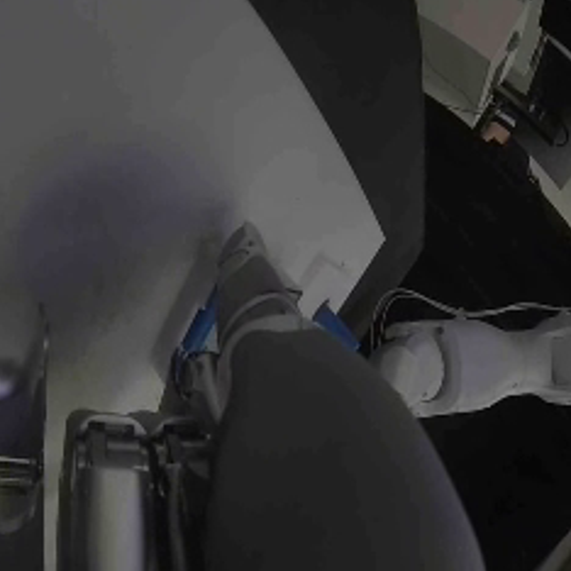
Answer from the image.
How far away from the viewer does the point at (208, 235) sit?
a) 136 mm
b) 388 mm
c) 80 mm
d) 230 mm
a
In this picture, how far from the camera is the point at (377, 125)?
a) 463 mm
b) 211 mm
b
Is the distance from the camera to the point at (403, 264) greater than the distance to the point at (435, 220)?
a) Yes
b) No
b
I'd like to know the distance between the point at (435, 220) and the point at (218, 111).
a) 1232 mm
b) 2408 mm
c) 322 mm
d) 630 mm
a
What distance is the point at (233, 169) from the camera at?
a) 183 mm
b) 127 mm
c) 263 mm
b
